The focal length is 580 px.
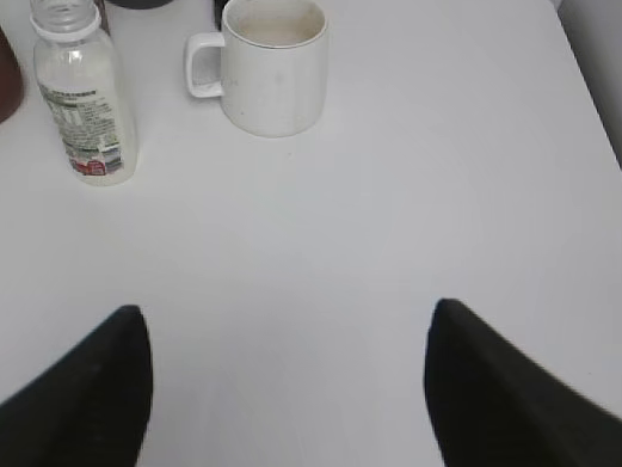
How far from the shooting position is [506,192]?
46.5cm

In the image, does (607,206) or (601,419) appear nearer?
(601,419)

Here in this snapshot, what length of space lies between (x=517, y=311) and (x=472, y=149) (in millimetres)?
151

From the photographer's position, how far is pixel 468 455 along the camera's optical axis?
0.10 metres

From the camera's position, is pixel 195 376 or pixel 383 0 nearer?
pixel 195 376

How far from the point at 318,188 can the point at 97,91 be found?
173 millimetres

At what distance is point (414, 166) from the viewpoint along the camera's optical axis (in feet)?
1.55

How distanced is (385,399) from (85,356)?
28.7 centimetres

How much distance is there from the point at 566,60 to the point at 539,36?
4.0 cm

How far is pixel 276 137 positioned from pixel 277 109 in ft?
0.10

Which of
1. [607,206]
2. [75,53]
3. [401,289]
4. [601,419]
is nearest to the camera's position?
[601,419]

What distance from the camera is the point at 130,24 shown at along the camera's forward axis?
560mm

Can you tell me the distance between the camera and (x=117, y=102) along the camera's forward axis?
0.39 m

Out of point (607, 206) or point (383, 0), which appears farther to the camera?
point (383, 0)

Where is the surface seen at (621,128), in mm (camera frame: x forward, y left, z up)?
(535, -278, 94)

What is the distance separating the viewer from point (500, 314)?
0.40 m

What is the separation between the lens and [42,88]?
0.37 metres

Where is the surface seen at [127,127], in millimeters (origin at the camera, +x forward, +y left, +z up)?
(414, 131, 76)

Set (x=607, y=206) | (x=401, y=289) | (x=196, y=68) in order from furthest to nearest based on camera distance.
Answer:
(x=196, y=68) → (x=607, y=206) → (x=401, y=289)

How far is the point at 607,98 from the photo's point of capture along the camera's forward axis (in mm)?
562

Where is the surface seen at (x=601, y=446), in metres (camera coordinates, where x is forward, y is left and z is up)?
(0.071, -0.034, -0.025)

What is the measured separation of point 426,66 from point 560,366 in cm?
30.0

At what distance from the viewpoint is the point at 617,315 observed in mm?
407
